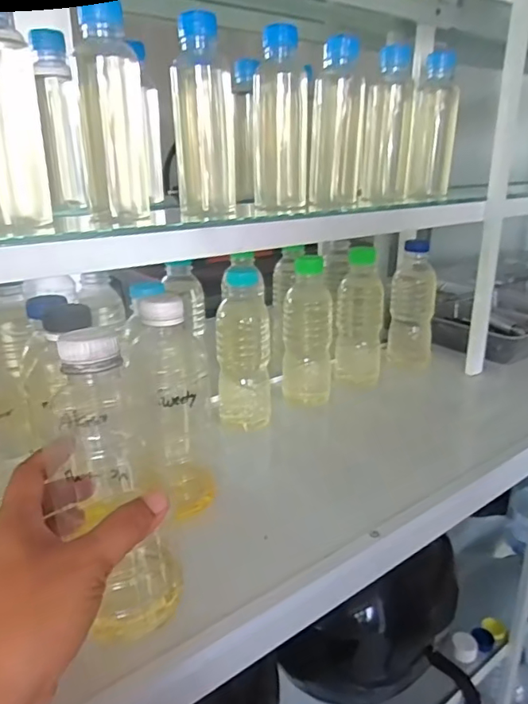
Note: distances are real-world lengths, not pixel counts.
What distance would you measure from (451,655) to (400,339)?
0.419 meters

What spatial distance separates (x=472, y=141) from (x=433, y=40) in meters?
0.129

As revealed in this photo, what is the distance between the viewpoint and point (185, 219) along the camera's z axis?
1.570 feet

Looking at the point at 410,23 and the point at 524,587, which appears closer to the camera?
the point at 410,23

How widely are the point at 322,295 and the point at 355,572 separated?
0.946 ft

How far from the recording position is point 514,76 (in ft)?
1.868

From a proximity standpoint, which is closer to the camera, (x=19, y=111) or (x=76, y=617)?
(x=76, y=617)

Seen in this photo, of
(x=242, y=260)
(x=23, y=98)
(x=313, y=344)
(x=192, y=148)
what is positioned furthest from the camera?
(x=242, y=260)

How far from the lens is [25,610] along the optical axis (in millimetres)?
222

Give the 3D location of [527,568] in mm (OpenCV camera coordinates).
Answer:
(344, 283, 695)

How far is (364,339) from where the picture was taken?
66.2 cm

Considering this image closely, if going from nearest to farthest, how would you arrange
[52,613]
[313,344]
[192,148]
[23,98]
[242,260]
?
[52,613] → [23,98] → [192,148] → [313,344] → [242,260]

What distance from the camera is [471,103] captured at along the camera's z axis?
2.026ft

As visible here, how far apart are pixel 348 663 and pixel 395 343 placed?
397 mm

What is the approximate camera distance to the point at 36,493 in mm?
286

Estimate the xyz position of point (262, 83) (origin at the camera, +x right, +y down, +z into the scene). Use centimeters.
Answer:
(-0.2, -24.5, 48.5)

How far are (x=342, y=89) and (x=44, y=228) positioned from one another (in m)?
0.310

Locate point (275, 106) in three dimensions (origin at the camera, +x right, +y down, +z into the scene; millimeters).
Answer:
(11, -227, 494)

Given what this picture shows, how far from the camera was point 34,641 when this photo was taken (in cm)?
21.8

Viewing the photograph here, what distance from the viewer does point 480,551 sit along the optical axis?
1.021 m

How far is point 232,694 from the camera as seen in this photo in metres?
0.492

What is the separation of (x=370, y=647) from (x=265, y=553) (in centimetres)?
32.9

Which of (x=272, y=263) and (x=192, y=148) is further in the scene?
(x=272, y=263)
